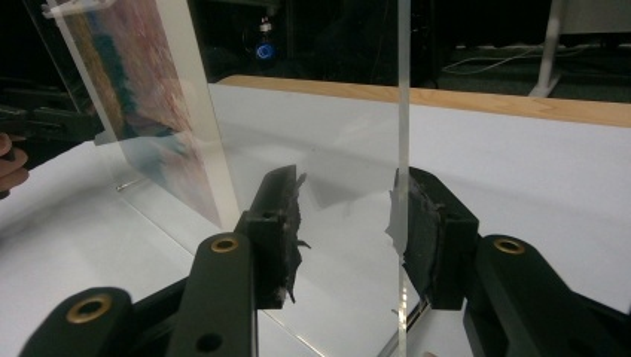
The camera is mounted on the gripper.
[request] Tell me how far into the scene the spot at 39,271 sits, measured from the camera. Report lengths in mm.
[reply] 282 millimetres
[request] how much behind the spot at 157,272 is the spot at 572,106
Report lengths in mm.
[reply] 65 millimetres
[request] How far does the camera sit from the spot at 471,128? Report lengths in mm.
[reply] 291 millimetres
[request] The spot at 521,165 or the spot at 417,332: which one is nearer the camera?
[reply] the spot at 417,332
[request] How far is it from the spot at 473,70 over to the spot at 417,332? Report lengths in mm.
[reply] 1927 millimetres
